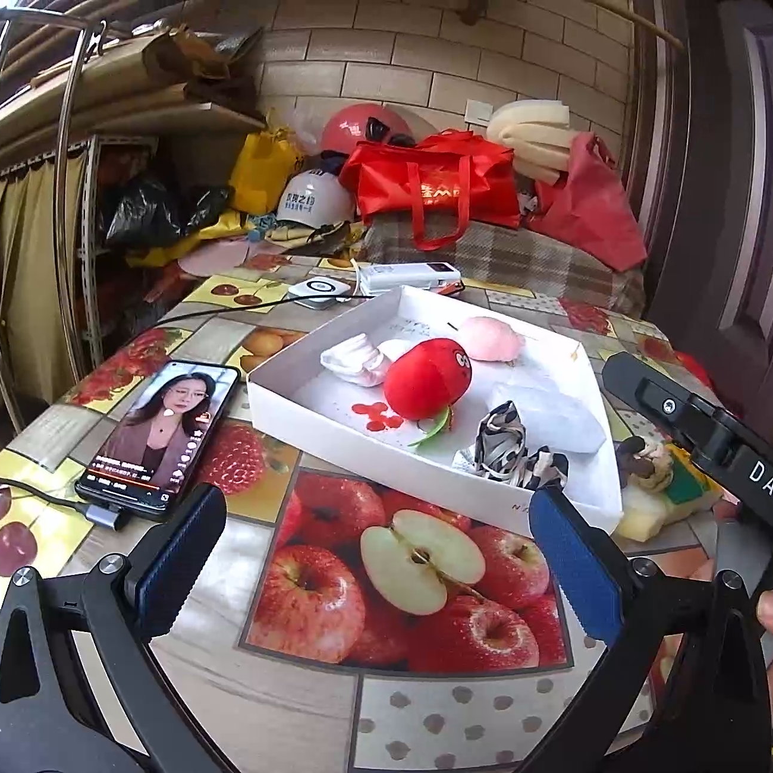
For grasp planning: is the width of the red plush toy at (426, 378) more than 0.04m?
A. Yes
B. No
A
In the picture, is the phone at (162, 430) further left or further right than the leopard-print cloth at (506, 443)?
A. left
B. right
A
The red plush toy at (426, 378) doesn't move. Which way, right or left, does the phone at (162, 430) need to travel in the image to reach it?
A. right
B. left
A
To get to the white sock at (352, 360) in this view, which way must the white foam block at (550, 417) slide, left or right?
A. right
B. left
B
which direction does the pink plush at (489, 338) need to be dragged to reach the white sock at (352, 360), right or left?
A. left
B. right
A
